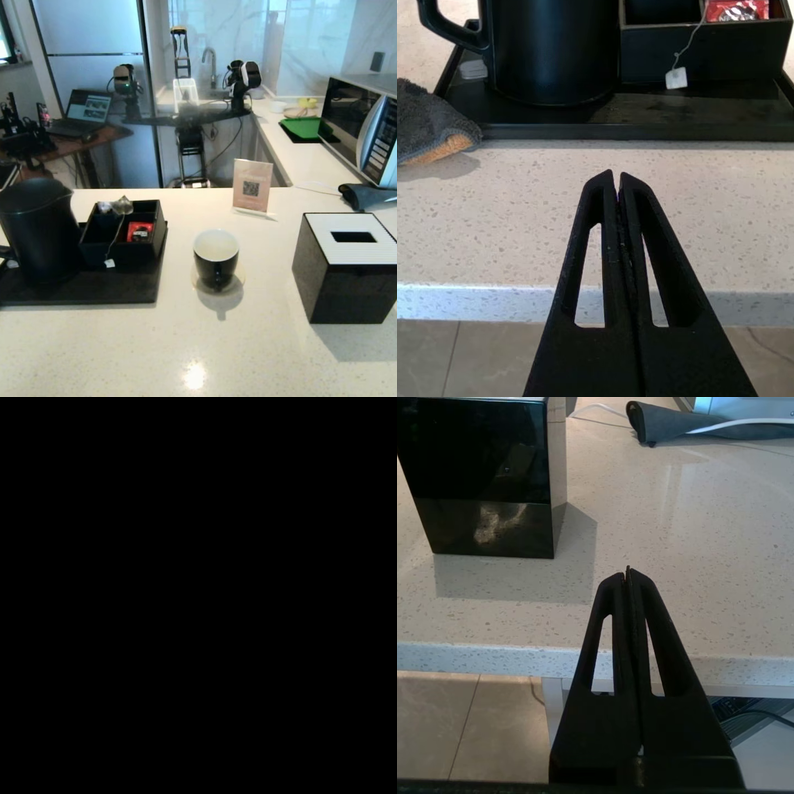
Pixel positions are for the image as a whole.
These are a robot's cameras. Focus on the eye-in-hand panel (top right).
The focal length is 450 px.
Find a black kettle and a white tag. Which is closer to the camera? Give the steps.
Black kettle: at (549, 26), depth ≈ 38.3 cm
White tag: at (676, 79), depth ≈ 45.4 cm
Depths: 38.3 < 45.4
Closer to the camera: black kettle
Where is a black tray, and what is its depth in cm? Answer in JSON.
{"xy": [632, 119], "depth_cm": 41.2}
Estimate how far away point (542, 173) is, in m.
0.364
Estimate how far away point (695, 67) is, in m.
0.452
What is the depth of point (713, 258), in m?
0.298
